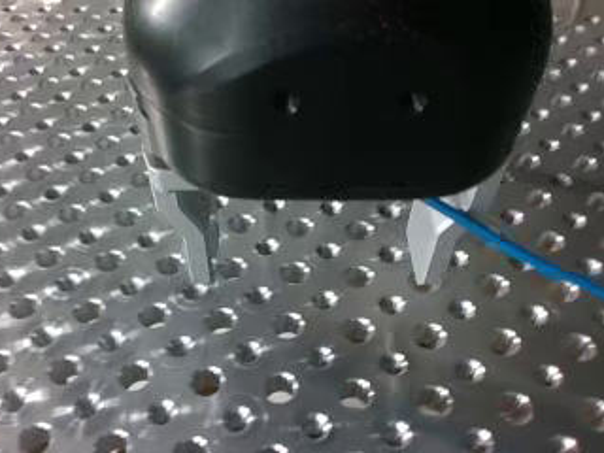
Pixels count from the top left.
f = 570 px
Compute the depth of the point at (48, 274) in camera coordinates. Use centimeters. No need to be exact. Answer in JSON.

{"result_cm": 18}

distance the perforated table near (8, 234) and the point at (559, 312)
Use centimeters. No need to be exact. Answer in JSON.

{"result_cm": 18}

Which is the more distant of the point at (361, 365) and the point at (374, 218)? Answer in JSON.

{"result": "point at (374, 218)"}

From where the camera stands, is the point at (548, 404) or the perforated table near (8, 234) closer? Answer in JSON.

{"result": "point at (548, 404)"}

How far away from the viewer does the point at (129, 359) sit? Use centimeters. No need to be exact. Answer in JSON.

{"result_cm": 16}

distance from camera to the point at (559, 312)? Use centimeters. No need to be exact. Answer in JSON.

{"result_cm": 17}

How far is the point at (467, 318) from where the picture was taken? Use centimeters. No need to be exact. Answer in JSON.

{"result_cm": 17}

